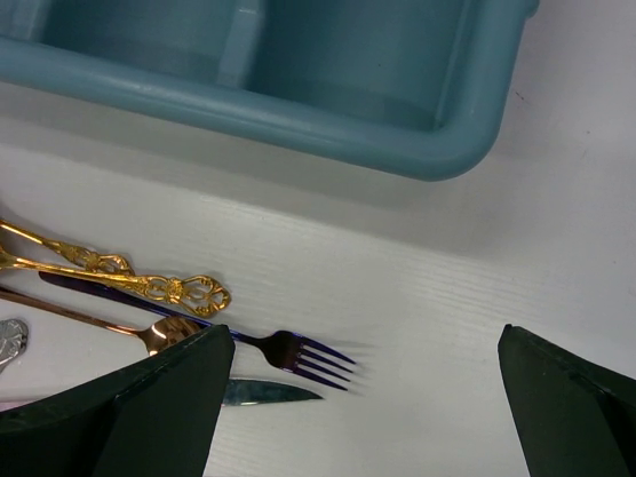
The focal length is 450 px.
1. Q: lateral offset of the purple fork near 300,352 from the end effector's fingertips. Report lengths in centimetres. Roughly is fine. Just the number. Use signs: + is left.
4
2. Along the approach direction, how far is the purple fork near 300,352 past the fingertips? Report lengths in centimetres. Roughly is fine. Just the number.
6
